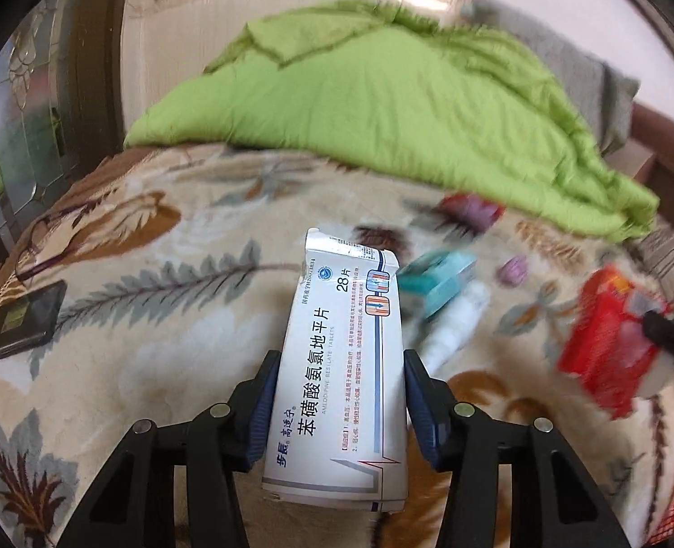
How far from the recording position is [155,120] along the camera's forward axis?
385mm

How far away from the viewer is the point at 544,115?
18.39 inches

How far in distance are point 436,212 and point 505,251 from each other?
4.14 inches

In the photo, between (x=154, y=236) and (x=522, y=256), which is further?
(x=522, y=256)

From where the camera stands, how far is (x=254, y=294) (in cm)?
18.8

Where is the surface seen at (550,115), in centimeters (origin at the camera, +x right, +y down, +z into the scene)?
(53.8, -41.6, 46.0)

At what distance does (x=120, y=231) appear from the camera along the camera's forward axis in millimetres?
225

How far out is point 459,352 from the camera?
0.585 ft

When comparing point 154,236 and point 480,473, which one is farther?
point 154,236

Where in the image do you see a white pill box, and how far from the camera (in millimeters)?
[340,381], 98 millimeters

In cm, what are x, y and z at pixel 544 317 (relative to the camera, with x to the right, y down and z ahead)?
(20.5, 4.1, 21.5)

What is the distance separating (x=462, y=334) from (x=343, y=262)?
0.094m

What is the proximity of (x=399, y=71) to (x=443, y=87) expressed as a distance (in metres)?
0.096

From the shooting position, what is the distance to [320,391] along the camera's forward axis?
3.73 inches

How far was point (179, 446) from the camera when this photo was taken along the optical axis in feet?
0.194

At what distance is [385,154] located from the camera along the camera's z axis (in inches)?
15.81

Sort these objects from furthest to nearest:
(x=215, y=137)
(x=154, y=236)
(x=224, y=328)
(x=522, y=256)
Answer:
(x=215, y=137) → (x=522, y=256) → (x=154, y=236) → (x=224, y=328)

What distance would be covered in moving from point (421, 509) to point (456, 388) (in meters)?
0.082
